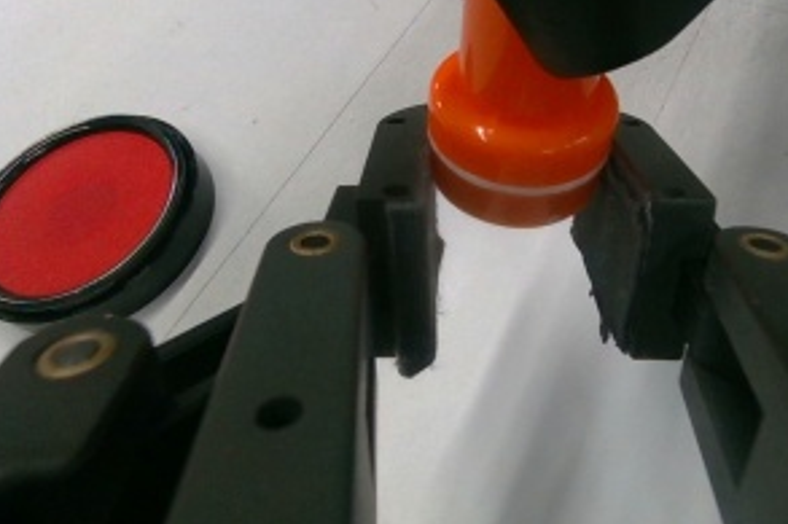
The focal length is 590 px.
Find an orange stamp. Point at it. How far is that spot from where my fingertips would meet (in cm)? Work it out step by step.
Where the fingertips would meet: at (493, 187), depth ~ 10.8 cm
Orange stamp: at (517, 143), depth ~ 7.8 cm
Ahead = object depth - fingertip depth = 7.8 - 10.8 = -3.0 cm
Right of the fingertips ~ 0.2 cm
Down from the fingertips ~ -0.5 cm
Total distance = sqrt(ahead**2 + right**2 + down**2) = sqrt((-3.0)**2 + 0.2**2 + (-0.5)**2) = 3.0 cm
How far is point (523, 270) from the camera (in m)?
0.15
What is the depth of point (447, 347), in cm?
14.5
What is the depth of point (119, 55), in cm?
22.0
